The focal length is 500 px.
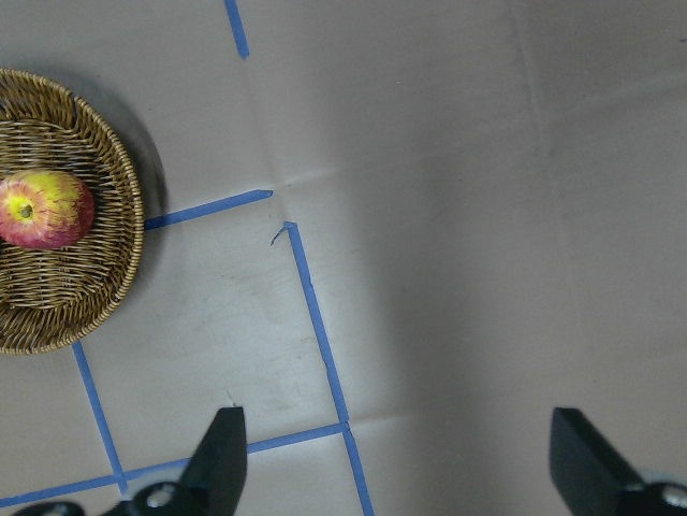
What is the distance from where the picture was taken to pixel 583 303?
455 millimetres

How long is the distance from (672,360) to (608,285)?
0.305ft

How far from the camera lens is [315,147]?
0.440 m

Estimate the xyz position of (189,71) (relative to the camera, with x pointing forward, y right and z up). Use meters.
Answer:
(0.434, -0.142, 0.161)

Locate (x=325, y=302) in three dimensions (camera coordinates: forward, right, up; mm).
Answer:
(459, -25, -41)

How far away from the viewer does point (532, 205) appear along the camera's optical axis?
44.1 cm

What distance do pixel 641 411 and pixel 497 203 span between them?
238 mm

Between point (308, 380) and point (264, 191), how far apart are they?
178mm

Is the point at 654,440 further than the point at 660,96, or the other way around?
the point at 654,440

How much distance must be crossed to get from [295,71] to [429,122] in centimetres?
12.3

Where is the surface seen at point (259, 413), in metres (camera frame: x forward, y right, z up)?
(0.476, -0.089, -0.148)

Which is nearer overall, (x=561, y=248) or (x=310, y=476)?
(x=561, y=248)

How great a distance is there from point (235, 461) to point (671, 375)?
1.529ft

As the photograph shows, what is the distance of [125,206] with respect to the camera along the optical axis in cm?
44.2

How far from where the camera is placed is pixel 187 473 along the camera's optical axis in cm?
10.9

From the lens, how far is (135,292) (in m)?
0.466

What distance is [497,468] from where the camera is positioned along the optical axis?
1.562 ft

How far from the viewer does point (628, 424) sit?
466mm

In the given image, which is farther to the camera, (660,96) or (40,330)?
(40,330)

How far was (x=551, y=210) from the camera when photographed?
44.2cm

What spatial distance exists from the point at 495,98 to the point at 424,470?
0.346 meters
